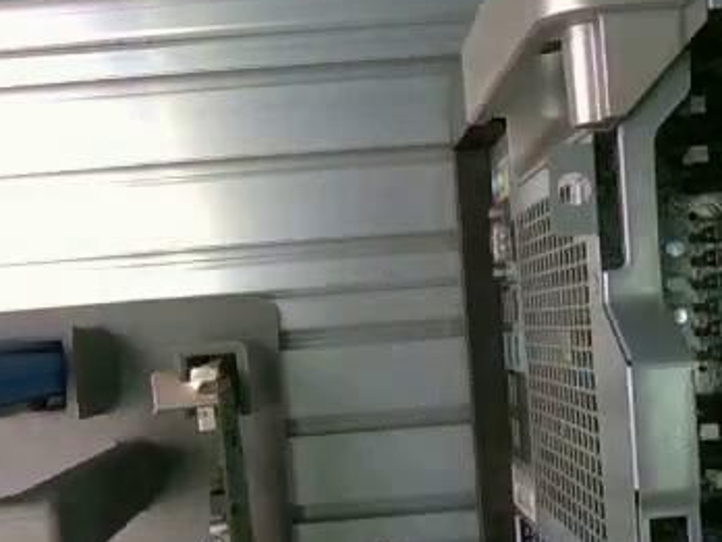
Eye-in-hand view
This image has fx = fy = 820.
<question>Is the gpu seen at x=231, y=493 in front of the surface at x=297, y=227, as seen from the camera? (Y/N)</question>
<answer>Y</answer>
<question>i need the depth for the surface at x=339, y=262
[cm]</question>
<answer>That's 37cm.</answer>
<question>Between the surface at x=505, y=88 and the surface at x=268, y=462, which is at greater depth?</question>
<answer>My answer is the surface at x=268, y=462.</answer>
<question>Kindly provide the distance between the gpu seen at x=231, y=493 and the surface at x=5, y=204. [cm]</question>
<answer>Just about 18cm.</answer>
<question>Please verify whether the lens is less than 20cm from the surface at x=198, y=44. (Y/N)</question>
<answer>N</answer>
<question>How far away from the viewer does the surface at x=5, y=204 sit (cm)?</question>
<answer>It's about 37cm away.</answer>
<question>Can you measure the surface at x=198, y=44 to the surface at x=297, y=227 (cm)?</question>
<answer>It's about 9cm.</answer>
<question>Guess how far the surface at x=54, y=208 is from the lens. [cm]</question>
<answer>That's 37cm.</answer>
